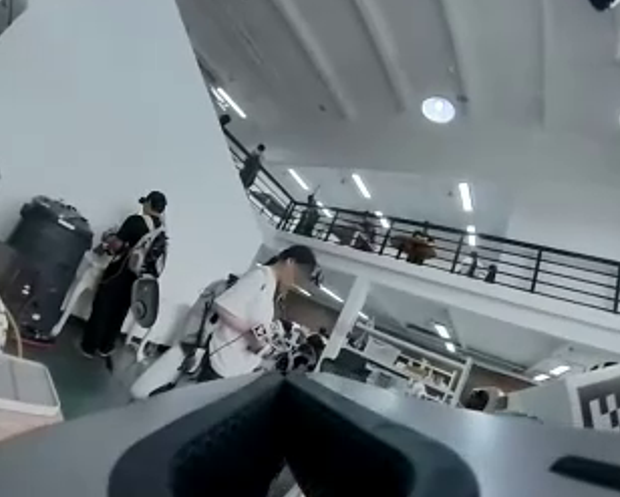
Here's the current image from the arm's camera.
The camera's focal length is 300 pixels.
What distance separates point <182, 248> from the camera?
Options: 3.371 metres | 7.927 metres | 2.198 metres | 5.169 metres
3.371 metres

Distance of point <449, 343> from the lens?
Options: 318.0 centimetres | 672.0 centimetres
672.0 centimetres

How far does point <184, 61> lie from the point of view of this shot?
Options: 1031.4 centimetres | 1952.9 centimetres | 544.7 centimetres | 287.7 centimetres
287.7 centimetres

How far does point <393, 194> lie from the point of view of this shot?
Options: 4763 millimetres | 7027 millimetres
7027 millimetres

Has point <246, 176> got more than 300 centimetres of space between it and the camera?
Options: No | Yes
Yes

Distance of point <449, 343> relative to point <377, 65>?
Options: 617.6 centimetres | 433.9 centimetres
617.6 centimetres

